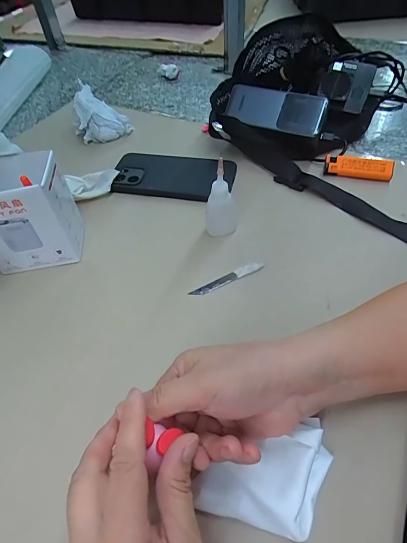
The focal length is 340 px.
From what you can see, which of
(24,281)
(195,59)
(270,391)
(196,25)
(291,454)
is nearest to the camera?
(270,391)

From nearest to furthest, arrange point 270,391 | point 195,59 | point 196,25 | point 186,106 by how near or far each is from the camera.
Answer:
point 270,391, point 186,106, point 195,59, point 196,25

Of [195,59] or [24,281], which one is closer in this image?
[24,281]

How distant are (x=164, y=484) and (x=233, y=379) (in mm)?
66

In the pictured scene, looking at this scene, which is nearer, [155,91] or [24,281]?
[24,281]

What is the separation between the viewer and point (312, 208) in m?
0.396

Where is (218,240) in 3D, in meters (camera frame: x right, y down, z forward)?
(0.018, -0.035, 0.386)

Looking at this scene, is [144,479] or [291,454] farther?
[291,454]

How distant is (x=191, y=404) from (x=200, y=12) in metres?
0.987

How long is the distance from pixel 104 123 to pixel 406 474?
0.551m

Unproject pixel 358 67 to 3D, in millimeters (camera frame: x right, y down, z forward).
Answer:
(213, -281, 466)

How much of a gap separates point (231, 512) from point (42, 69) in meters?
0.853

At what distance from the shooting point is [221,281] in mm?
340

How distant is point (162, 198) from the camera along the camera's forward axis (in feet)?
1.419

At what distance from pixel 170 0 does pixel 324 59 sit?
2.125 ft

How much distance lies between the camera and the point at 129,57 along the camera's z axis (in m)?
0.777

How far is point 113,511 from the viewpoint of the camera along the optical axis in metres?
0.157

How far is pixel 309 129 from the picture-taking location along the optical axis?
425mm

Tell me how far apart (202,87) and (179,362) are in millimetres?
579

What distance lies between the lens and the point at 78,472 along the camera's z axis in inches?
7.17

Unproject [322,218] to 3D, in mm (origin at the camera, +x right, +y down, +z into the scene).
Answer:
(135, -60, 385)

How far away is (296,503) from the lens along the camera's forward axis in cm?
20.6

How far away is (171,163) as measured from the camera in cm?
46.1
